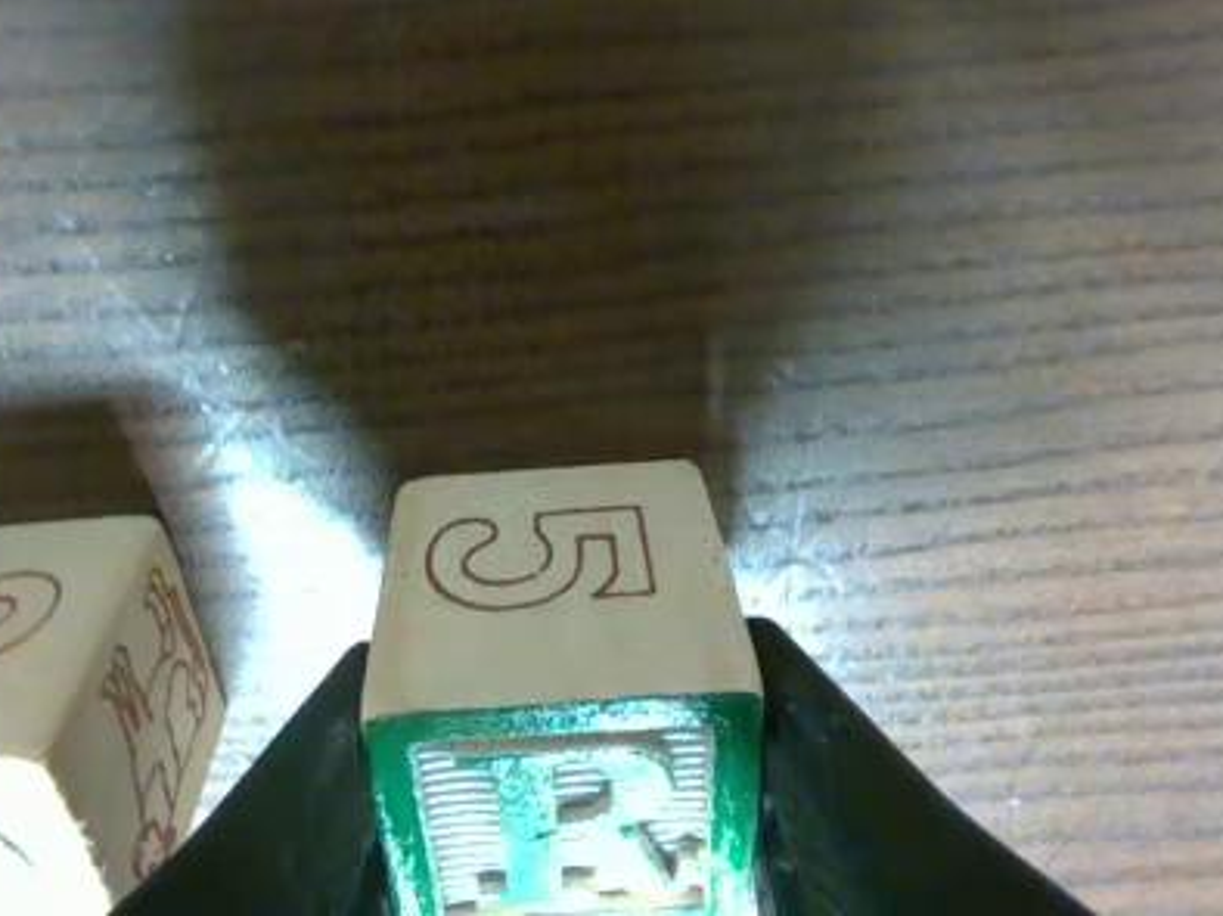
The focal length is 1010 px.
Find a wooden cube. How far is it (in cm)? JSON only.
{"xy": [560, 684], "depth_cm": 7.6}
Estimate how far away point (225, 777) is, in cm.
11.9
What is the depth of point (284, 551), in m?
0.104
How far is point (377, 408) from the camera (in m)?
0.096
